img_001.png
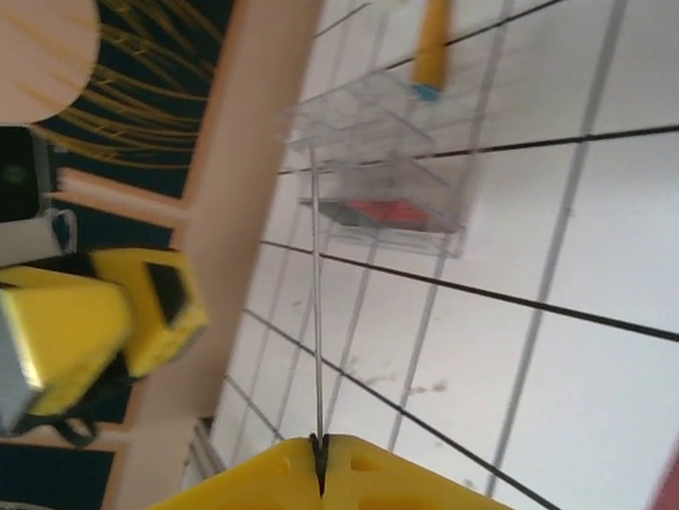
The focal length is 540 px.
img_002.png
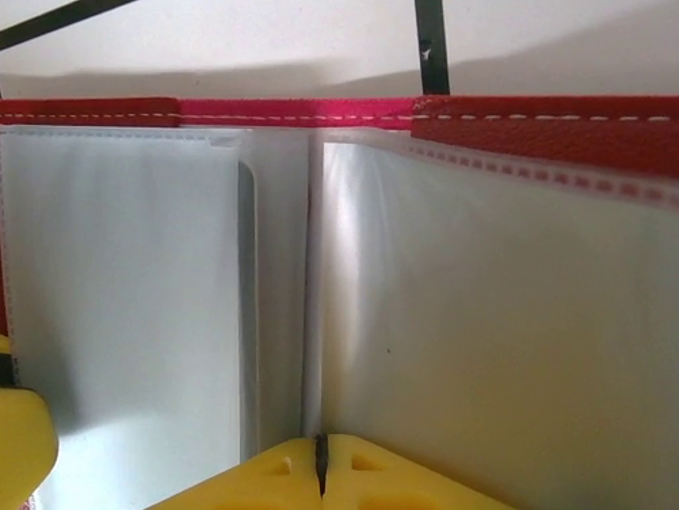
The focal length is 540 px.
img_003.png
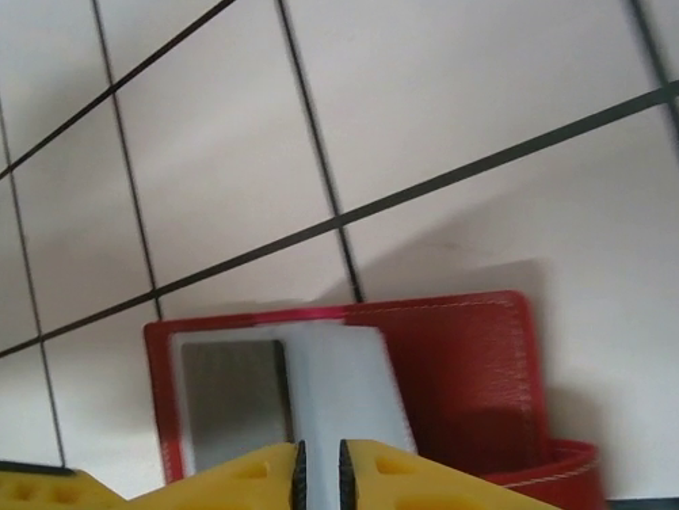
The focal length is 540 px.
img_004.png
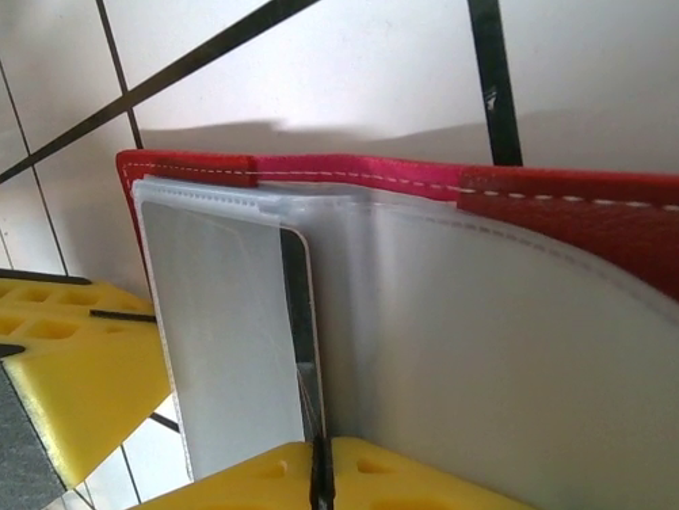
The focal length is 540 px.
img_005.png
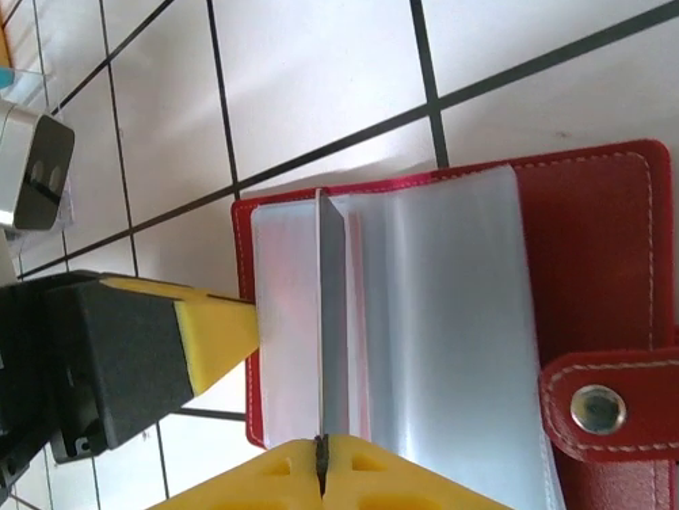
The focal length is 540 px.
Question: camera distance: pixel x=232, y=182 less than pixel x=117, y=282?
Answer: no

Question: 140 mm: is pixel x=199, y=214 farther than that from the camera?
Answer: yes

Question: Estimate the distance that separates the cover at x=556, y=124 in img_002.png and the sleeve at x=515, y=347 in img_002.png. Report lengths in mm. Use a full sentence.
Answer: A straight line from the cover at x=556, y=124 in img_002.png to the sleeve at x=515, y=347 in img_002.png would be 30 mm long.

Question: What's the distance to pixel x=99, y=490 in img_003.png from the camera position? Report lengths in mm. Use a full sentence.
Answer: Pixel x=99, y=490 in img_003.png appears at a camera distance of 154 mm.

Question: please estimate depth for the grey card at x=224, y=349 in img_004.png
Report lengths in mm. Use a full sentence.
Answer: In camera coordinates, the grey card at x=224, y=349 in img_004.png has a depth of 107 mm.

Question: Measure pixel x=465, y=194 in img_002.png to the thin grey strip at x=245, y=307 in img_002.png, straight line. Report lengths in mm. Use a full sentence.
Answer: The distance from pixel x=465, y=194 in img_002.png to the thin grey strip at x=245, y=307 in img_002.png is 37 mm.

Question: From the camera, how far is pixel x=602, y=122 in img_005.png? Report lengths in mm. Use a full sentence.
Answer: Looking through the camera, pixel x=602, y=122 in img_005.png is about 133 mm away.

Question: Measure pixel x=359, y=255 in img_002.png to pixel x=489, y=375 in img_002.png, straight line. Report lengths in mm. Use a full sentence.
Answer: Pixel x=359, y=255 in img_002.png and pixel x=489, y=375 in img_002.png sit about 26 mm from each other.

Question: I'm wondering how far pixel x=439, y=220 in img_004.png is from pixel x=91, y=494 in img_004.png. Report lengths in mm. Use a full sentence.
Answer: Pixel x=91, y=494 in img_004.png and pixel x=439, y=220 in img_004.png sit about 324 mm from each other.

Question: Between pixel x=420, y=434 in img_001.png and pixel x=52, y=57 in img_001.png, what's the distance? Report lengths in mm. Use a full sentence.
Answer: distance from pixel x=420, y=434 in img_001.png to pixel x=52, y=57 in img_001.png is roughly 667 mm

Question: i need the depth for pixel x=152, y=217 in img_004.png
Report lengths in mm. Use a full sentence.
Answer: The distance between the lens and pixel x=152, y=217 in img_004.png is 112 mm.

